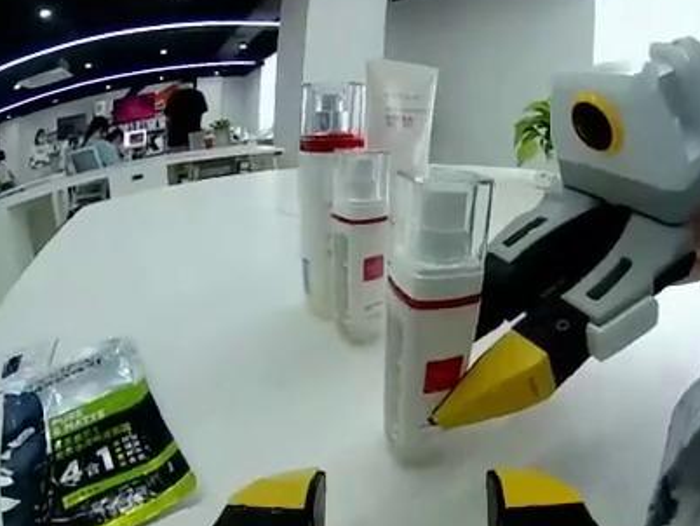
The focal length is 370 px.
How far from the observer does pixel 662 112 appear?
0.092m

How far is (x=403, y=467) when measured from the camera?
0.469 feet

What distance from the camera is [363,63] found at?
2592 mm

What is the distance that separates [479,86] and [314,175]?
303.6 centimetres

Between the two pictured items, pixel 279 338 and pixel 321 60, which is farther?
pixel 321 60

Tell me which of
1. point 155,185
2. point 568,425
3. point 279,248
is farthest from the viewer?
point 155,185

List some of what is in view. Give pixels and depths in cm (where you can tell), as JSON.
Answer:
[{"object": "round white table", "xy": [227, 298], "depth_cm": 29.5}, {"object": "red collar", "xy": [331, 141], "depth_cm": 22.7}, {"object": "smaller pump bottle", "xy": [359, 248], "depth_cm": 21.5}, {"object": "white tube", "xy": [403, 115], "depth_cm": 25.4}, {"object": "green sachet", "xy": [87, 451]}]

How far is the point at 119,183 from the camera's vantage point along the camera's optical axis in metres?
1.917

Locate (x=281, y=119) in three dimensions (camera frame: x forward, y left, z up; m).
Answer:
(2.781, 0.574, 1.158)

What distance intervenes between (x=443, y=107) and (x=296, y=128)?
1361mm

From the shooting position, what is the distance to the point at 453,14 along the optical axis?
2730 mm

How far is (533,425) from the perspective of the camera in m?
0.160

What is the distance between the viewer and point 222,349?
8.99 inches

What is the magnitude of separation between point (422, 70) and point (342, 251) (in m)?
0.153

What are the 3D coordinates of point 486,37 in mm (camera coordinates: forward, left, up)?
(2519, -1056, 1936)

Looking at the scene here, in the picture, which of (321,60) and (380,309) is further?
(321,60)

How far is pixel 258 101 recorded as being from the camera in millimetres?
5036

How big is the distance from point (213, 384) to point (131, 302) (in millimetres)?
155
